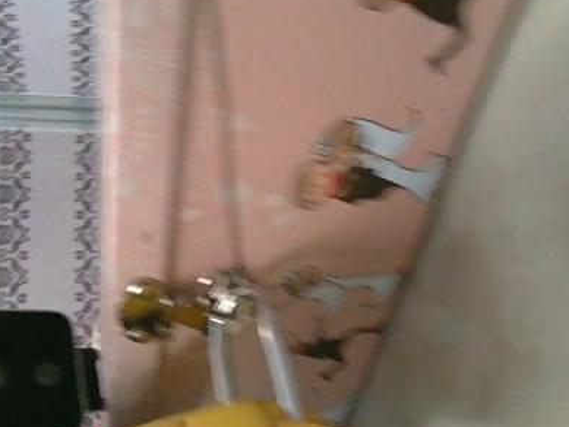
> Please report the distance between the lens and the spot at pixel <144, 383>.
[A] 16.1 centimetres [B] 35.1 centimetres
[A]
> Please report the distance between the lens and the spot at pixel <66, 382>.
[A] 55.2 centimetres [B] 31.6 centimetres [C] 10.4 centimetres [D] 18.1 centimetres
[D]
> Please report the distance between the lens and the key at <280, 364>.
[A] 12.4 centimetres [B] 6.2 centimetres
[A]
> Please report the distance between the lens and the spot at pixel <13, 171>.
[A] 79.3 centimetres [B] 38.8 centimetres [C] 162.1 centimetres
[A]
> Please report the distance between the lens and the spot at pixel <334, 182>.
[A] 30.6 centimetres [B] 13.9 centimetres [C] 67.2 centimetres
[B]
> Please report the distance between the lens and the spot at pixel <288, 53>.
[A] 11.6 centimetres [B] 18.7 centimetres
[A]
